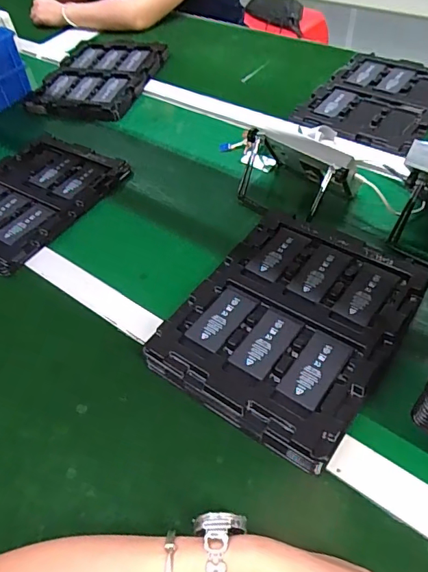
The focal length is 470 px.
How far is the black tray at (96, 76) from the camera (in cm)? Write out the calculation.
Edge pixels: (25, 106), (166, 46)
Real size ≈ 32.6 cm
Size in the image = √((166 - 25)² + (106 - 46)²) = 153 px
Distance = focal length · real size / size in the image = 470 · 32.6 / 153 = 100.1 cm
